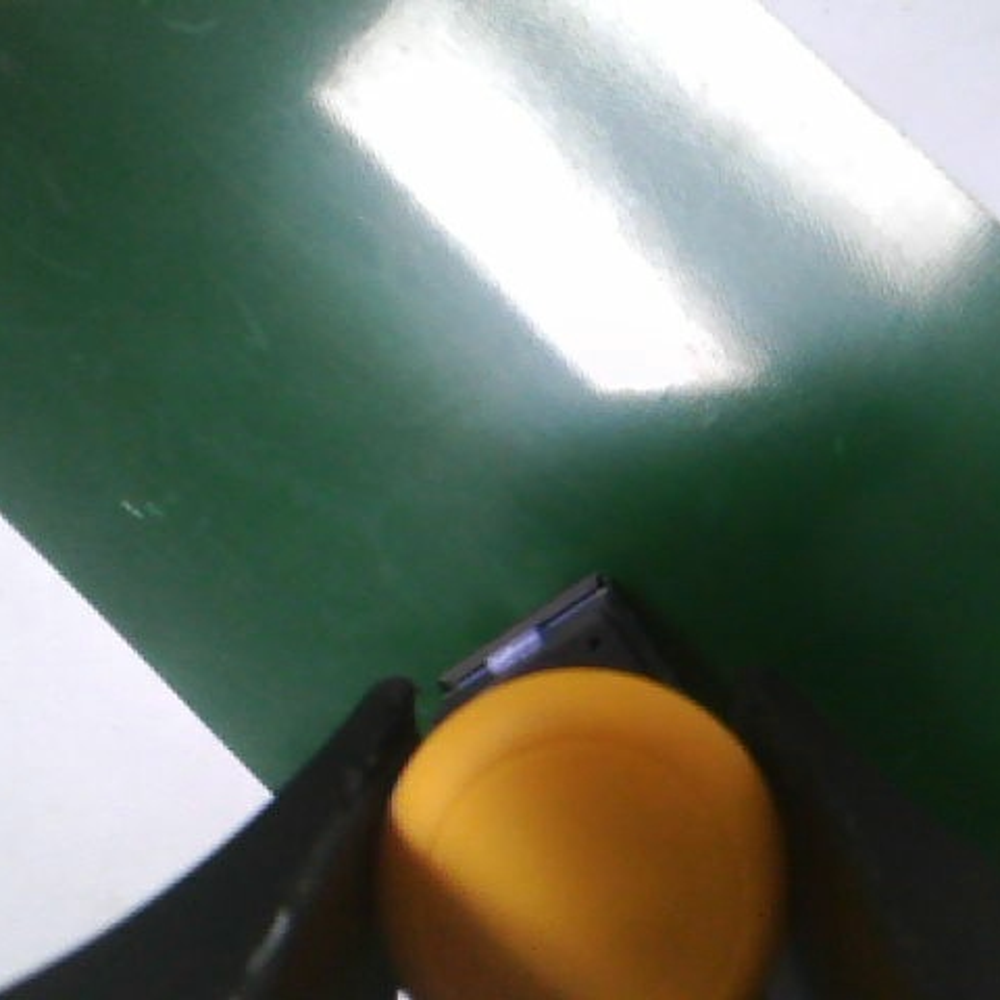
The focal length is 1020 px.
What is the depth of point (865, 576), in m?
0.163
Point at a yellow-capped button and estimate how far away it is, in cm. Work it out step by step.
Pixel: (580, 855)
Edge pixels: (386, 834), (780, 834)
Size in the image = 780 - 386 = 394 px
True size: about 3.4 cm
Distance = focal length * true size / size in the image = 1020 * 3.4 / 394 = 8.8 cm
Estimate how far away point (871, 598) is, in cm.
16.3
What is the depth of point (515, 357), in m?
0.169
